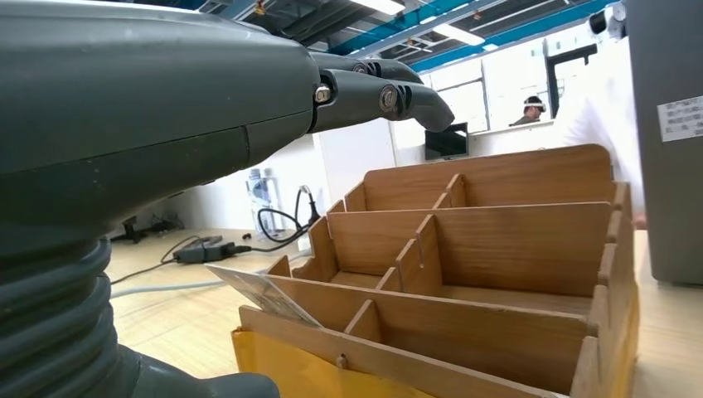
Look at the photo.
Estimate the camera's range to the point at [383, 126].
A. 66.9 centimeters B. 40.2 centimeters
A
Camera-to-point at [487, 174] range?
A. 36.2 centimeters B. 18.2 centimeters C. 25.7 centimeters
C
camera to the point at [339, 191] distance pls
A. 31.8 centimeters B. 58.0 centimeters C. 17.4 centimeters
B
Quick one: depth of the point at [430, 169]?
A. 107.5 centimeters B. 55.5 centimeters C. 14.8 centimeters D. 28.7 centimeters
D
